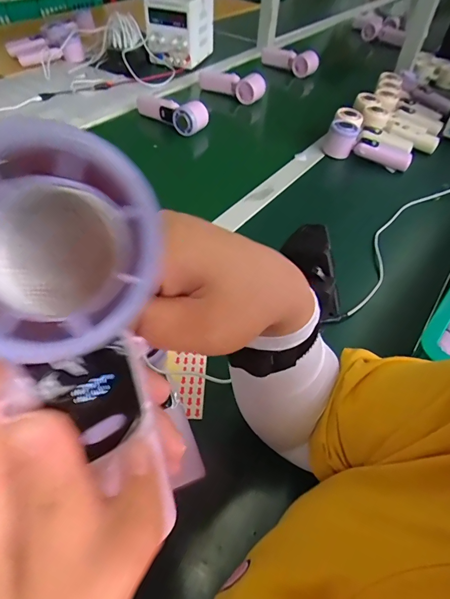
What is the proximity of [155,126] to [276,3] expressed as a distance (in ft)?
2.150

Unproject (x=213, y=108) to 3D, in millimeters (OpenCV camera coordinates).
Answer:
(-31, -495, 972)

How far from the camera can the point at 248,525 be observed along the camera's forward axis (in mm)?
325

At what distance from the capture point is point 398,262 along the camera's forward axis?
0.640 meters

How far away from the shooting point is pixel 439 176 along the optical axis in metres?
0.683

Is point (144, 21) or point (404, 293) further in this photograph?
point (144, 21)

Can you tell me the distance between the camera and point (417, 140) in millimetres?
767

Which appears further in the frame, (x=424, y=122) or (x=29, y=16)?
(x=29, y=16)

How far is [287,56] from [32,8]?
0.964 meters

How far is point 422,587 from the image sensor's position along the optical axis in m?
0.180

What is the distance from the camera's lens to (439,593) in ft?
0.572

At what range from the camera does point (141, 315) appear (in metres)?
0.143

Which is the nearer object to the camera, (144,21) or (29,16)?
(144,21)

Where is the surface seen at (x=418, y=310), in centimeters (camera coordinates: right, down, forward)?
(35.0, 2.0, 67.5)

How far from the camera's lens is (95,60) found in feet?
3.436

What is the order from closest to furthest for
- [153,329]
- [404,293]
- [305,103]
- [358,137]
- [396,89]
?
[153,329] → [404,293] → [358,137] → [396,89] → [305,103]

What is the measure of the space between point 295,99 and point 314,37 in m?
1.106

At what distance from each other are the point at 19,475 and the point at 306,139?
4.198ft

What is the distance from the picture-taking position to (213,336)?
6.02 inches

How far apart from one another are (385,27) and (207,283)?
1673 mm

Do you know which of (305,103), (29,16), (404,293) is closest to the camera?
(404,293)

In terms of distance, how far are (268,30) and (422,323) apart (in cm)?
106.6

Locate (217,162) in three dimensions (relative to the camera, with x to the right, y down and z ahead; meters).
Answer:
(-0.018, -0.319, 0.869)
